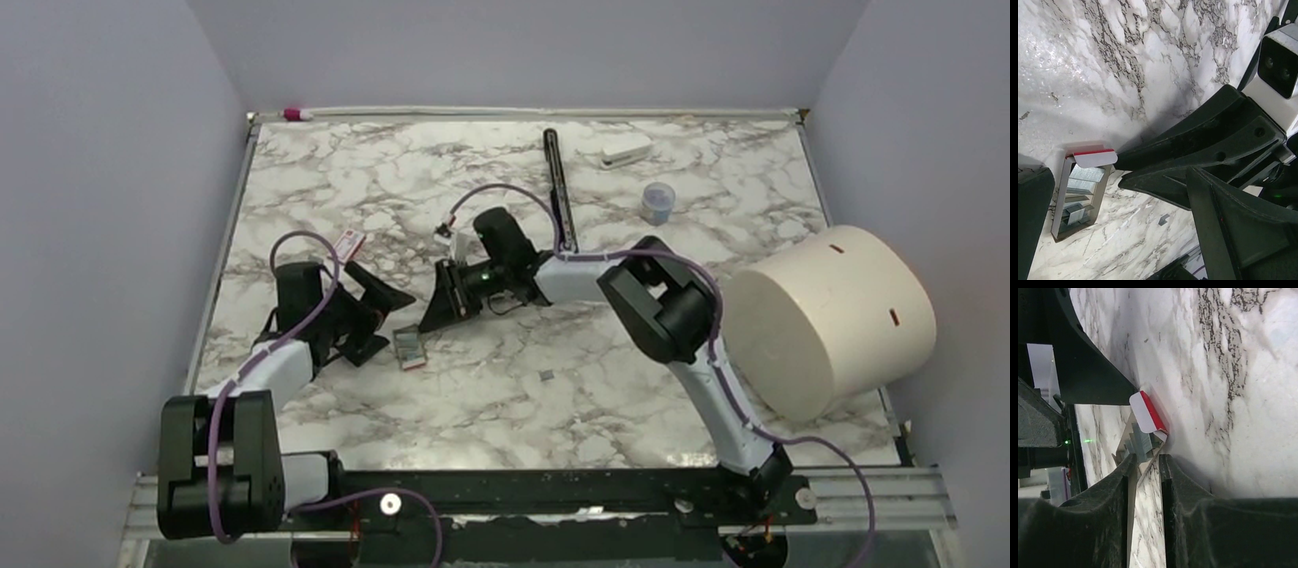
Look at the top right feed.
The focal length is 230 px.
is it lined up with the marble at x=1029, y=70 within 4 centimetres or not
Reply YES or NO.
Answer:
NO
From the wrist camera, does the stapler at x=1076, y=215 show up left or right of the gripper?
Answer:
left
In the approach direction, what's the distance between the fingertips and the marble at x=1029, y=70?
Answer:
2.0 centimetres
